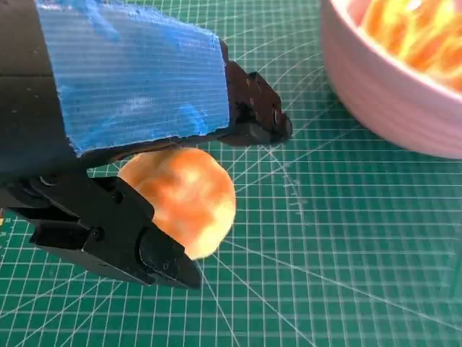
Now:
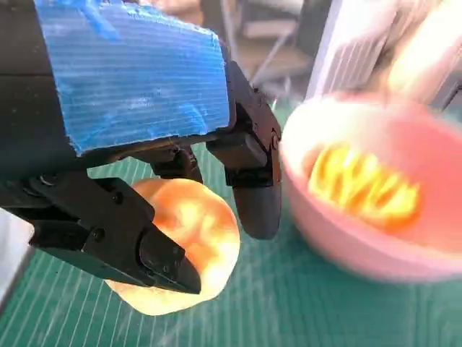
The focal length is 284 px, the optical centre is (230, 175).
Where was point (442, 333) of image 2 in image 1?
out of view
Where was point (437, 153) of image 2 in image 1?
out of view
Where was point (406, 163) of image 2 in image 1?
out of view
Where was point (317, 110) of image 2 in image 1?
out of view
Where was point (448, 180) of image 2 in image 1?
out of view
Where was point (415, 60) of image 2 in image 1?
out of view
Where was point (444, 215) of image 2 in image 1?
out of view
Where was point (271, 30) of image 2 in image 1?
out of view
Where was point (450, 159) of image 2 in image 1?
out of view
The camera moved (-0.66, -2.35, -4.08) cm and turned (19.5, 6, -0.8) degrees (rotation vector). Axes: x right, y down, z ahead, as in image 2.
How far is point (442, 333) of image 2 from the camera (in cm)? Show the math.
Match in image 1: out of view, so can't triangulate
Depth by eye ≈ 22.4 cm
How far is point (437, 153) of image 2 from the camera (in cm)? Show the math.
Match in image 1: out of view, so can't triangulate
Depth by eye ≈ 29.0 cm
